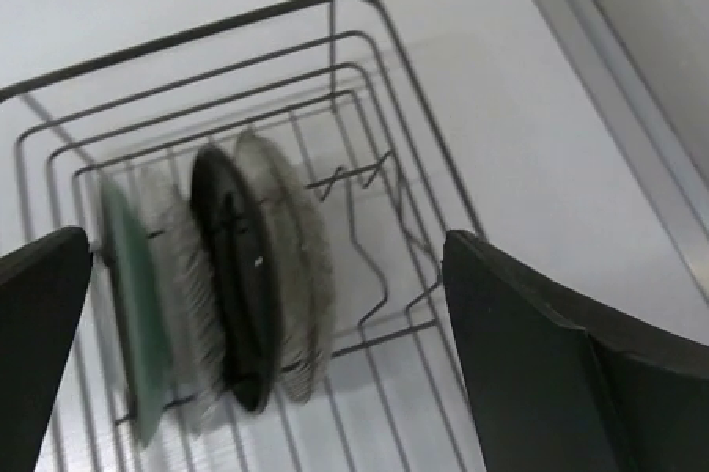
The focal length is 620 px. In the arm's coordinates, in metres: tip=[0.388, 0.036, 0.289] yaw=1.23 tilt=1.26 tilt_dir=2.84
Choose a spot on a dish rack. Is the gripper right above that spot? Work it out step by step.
Dish rack: pixel (373, 463)
Spot straight below the gripper: (318, 329)
Error right in the image ~ 0.023 m
Error up in the image ~ -0.064 m
Image right, in the arm's axes = (cos(yaw), sin(yaw)) = (cos(1.23), sin(1.23)) = (0.334, 0.942)
Image up, in the arm's axes = (-sin(yaw), cos(yaw)) = (-0.942, 0.334)
Move = error right * image right + error up * image up = 0.023 * (0.334, 0.942) + (-0.064) * (-0.942, 0.334) = (0.068, 0.000) m
New position = tip + move = (0.388, 0.036) + (0.068, 0.000) = (0.456, 0.036) m
Distance to move = sqrt(0.068**2 + 0.000**2) = 0.068 m
Lined up (within 0.02 m)? 0.068 >= 0.02, so no
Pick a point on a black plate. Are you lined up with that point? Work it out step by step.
Black plate: pixel (227, 208)
Spot straight below the gripper: (318, 329)
Error right in the image ~ -0.044 m
Error up in the image ~ 0.060 m
Image right, in the arm's axes = (cos(yaw), sin(yaw)) = (cos(1.23), sin(1.23)) = (0.334, 0.942)
Image up, in the arm's axes = (-sin(yaw), cos(yaw)) = (-0.942, 0.334)
Move = error right * image right + error up * image up = -0.044 * (0.334, 0.942) + 0.060 * (-0.942, 0.334) = (-0.071, -0.021) m
New position = tip + move = (0.388, 0.036) + (-0.071, -0.021) = (0.317, 0.015) m
Distance to move = sqrt((-0.071)**2 + (-0.021)**2) = 0.074 m
Lined up (within 0.02 m)? 0.074 >= 0.02, so no
